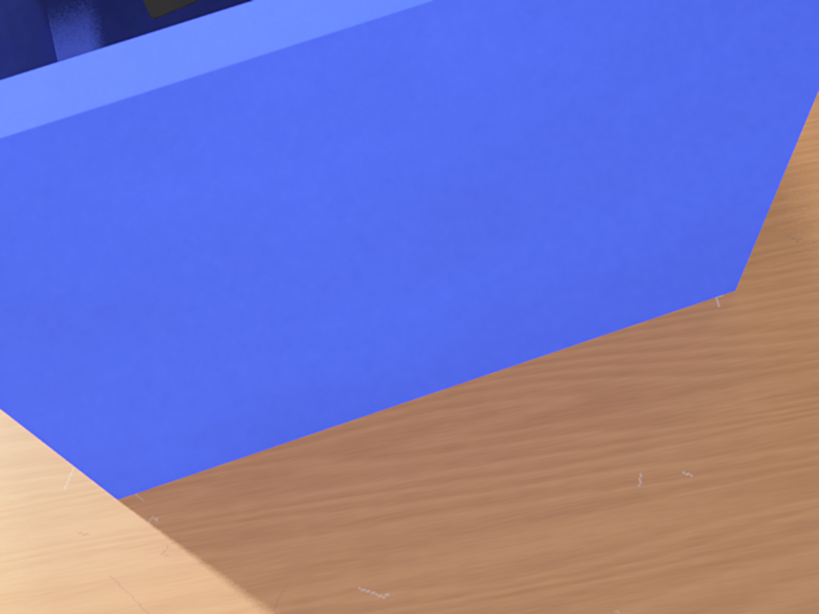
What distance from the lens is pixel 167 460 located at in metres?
0.31

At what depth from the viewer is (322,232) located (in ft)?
0.74

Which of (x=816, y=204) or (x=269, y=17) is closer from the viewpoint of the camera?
(x=269, y=17)

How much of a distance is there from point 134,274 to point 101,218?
0.02 metres

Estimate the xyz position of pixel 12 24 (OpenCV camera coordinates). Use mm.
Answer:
(-126, -90, 339)

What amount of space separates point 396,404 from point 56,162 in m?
0.17

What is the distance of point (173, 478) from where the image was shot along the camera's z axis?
0.32 m

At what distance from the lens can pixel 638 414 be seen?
31.8 centimetres

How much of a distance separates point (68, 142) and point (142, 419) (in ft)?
0.38

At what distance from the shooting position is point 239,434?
1.008 ft

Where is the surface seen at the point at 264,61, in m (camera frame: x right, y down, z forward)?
(-0.024, -0.040, 0.174)

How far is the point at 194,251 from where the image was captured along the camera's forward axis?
0.22 metres

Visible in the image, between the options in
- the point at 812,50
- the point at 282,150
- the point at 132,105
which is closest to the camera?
the point at 132,105

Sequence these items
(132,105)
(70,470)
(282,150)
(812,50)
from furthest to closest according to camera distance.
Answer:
(70,470), (812,50), (282,150), (132,105)

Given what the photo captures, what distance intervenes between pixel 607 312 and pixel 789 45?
0.365ft

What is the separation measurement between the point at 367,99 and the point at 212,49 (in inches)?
1.20

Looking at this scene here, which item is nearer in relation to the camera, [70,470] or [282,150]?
[282,150]

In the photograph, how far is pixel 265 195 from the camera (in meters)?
0.21

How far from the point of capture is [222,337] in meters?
0.25

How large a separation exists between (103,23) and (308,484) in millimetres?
197

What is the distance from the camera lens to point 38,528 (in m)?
0.32

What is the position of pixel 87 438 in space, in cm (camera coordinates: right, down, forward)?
(-8.4, 3.4, 27.8)

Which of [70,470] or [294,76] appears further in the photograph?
[70,470]
